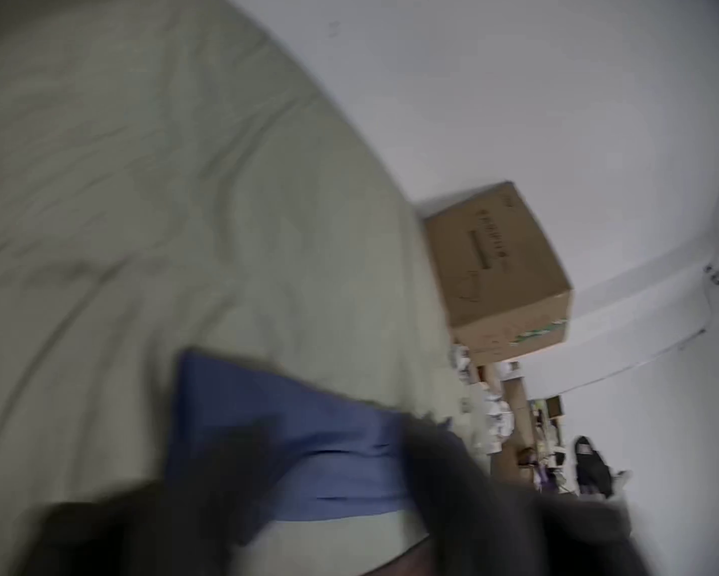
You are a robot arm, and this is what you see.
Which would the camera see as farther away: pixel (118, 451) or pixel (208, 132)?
pixel (208, 132)
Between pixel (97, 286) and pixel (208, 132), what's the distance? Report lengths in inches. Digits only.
8.9
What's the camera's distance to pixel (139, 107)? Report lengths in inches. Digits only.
7.3
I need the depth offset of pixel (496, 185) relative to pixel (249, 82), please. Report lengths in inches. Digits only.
32.3
